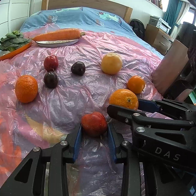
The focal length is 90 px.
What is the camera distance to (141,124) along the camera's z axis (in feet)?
0.241

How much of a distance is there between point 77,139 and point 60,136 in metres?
0.033

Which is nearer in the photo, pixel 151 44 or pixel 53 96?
pixel 53 96

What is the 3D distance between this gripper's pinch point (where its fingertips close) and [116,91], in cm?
6.1

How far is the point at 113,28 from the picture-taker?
0.851 m

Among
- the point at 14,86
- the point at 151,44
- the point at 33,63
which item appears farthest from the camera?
the point at 151,44

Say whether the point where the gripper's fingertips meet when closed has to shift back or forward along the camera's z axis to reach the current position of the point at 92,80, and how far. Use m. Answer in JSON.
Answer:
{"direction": "forward", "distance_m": 0.043}

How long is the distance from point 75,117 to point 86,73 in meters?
0.097

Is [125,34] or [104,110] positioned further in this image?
[125,34]

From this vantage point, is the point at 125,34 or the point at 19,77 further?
the point at 125,34

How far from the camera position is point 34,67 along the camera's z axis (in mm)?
165

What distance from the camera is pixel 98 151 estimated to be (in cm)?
9.8

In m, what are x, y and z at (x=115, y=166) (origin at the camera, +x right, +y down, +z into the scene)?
(0.022, 0.083, 0.089)

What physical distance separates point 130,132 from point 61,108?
10.6 centimetres

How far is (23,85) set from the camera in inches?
4.02

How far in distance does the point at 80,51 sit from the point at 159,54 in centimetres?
68.8

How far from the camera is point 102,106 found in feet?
0.464

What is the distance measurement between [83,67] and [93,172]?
17.4cm

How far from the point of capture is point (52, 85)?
0.462 feet

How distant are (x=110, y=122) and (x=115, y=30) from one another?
3.165 ft

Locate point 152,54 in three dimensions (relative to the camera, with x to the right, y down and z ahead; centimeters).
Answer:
(30.7, -24.5, 41.7)

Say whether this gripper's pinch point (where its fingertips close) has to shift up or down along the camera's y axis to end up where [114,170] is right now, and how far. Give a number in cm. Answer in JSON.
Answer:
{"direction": "down", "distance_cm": 4.7}

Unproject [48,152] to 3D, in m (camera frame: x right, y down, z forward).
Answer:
(-0.044, 0.048, 0.063)

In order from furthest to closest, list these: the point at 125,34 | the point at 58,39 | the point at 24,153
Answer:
the point at 125,34 → the point at 58,39 → the point at 24,153

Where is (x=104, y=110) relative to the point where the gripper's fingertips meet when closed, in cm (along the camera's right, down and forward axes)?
(1.6, -2.2, 0.9)

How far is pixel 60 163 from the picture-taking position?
1.93 inches

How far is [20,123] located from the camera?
0.301ft
